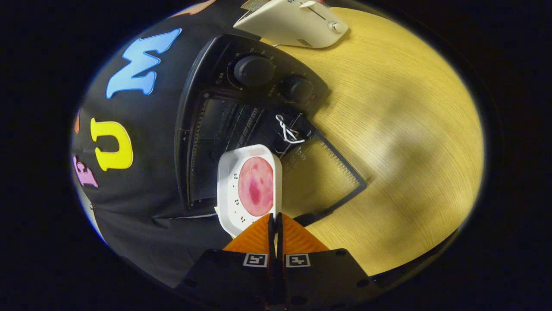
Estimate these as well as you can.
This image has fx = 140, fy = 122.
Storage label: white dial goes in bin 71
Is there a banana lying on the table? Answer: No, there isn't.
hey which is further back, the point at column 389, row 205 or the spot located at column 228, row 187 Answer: The spot located at column 228, row 187 is farther.
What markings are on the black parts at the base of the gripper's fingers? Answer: They have small square black-and-white markers on them.
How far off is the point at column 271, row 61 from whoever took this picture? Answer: About 10.7 cm.
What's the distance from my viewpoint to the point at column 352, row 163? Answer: It's about 16.9 cm away.
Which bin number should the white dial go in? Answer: Bin 71
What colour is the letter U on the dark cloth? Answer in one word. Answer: Yellow
